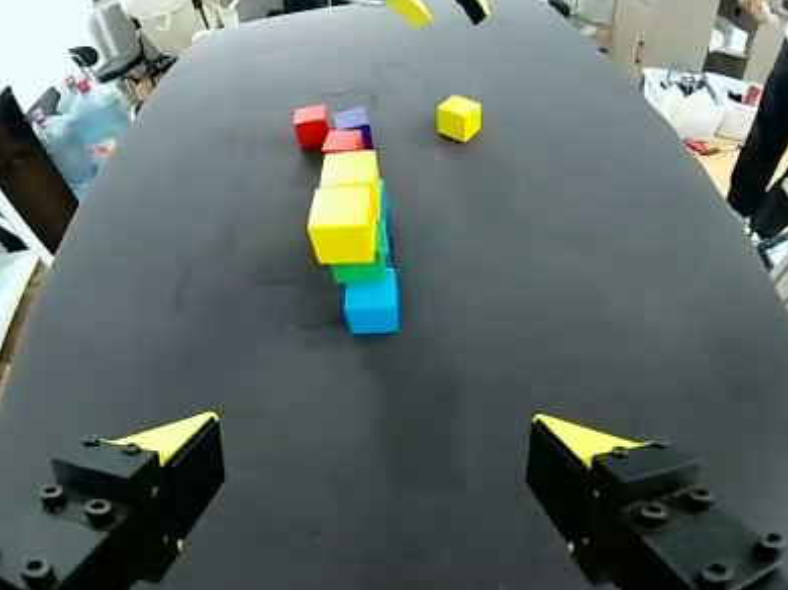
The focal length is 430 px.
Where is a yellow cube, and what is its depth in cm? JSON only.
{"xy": [342, 215], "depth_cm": 21.1}
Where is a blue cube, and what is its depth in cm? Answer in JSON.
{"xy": [368, 302], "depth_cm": 24.8}
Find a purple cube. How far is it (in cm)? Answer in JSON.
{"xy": [346, 120], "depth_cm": 37.4}
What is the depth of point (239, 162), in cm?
40.6
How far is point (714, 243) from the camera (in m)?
0.279
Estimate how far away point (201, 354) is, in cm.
27.2
